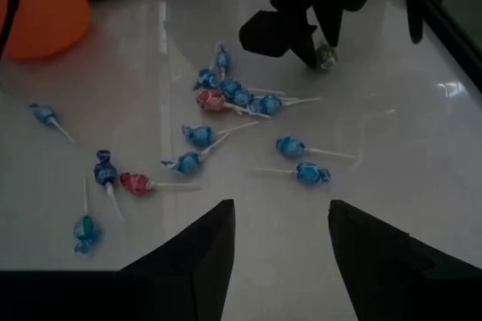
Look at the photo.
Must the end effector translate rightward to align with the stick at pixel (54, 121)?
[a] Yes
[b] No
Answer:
b
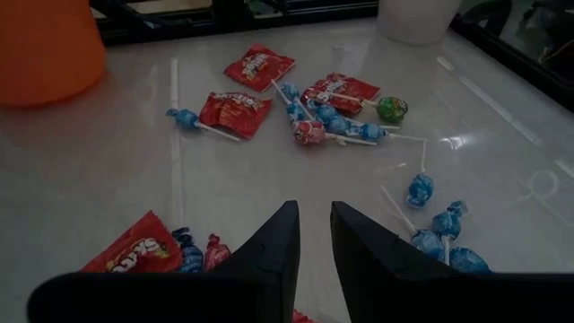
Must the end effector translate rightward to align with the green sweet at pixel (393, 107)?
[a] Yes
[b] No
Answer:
a
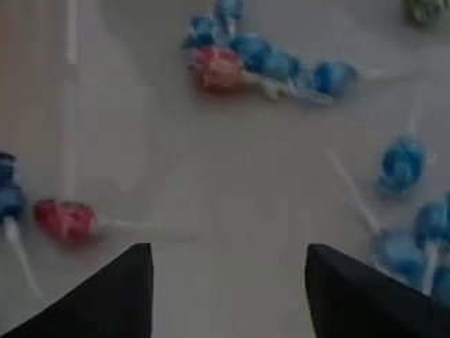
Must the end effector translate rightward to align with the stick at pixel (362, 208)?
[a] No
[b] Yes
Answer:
b
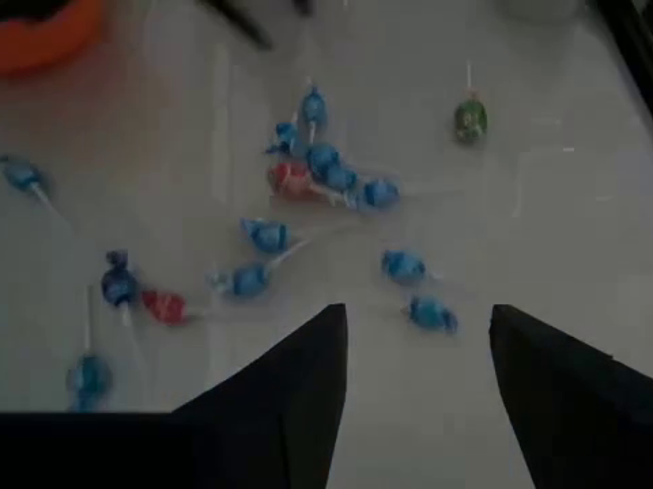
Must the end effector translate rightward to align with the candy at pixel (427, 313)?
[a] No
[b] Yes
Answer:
b
